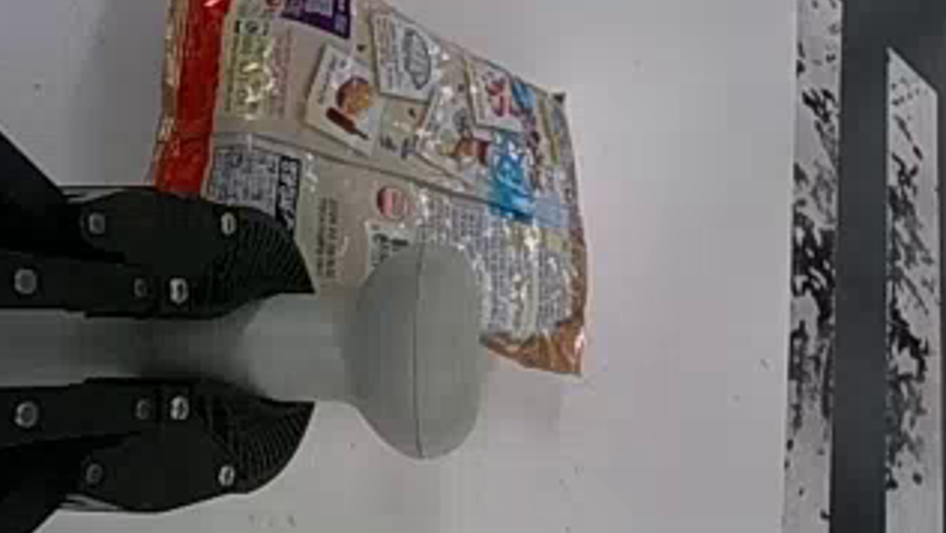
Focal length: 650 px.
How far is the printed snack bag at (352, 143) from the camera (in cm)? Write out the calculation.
Actual size ~ 20.2 cm
Opposite edges: (165, 74), (581, 229)
Size in pixels = sqrt((581 - 165)**2 + (229 - 74)**2) = 444 px
Depth = focal length * actual size / size in pixels = 650 * 20.2 / 444 = 29.6 cm
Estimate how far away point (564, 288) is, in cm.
33.0
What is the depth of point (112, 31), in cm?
27.4
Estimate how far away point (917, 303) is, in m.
2.34
